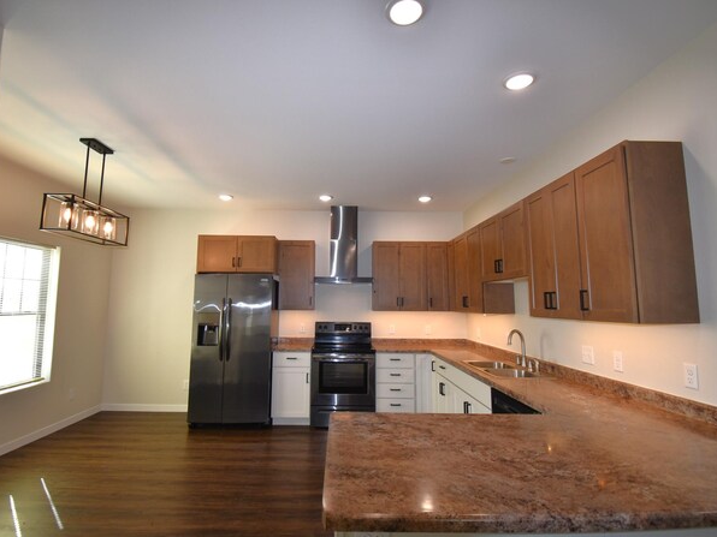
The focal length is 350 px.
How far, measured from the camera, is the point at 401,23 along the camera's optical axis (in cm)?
158

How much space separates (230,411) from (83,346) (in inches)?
79.4

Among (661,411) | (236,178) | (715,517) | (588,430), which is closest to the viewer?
(715,517)

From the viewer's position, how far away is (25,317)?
358 cm

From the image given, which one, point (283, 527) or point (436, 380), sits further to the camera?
point (436, 380)

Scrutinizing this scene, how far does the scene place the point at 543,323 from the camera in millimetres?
3043

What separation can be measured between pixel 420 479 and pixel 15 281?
14.3 feet

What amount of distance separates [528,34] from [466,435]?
6.12ft

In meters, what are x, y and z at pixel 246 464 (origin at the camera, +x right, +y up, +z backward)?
(-1.02, -1.79, -3.18)

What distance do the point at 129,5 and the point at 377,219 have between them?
3.65 meters

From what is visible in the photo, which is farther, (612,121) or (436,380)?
(436,380)

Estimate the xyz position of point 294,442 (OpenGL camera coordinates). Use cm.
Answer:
(-68, -185, -370)

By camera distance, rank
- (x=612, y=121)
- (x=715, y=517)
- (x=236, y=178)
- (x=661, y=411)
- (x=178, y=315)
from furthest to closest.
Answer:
(x=178, y=315) > (x=236, y=178) > (x=612, y=121) > (x=661, y=411) > (x=715, y=517)

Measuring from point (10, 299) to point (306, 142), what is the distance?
3319 mm

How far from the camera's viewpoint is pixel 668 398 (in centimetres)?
184

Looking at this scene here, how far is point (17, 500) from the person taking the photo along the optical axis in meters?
2.55

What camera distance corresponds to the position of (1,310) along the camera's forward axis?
3.32m

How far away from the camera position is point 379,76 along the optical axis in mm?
1985

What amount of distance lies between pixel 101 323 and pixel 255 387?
233 cm

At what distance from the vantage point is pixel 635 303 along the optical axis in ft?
5.46

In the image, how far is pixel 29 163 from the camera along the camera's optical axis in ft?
10.9

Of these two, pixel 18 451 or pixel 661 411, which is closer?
pixel 661 411

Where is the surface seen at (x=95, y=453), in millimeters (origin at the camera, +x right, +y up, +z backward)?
(-2524, -1779, -3346)
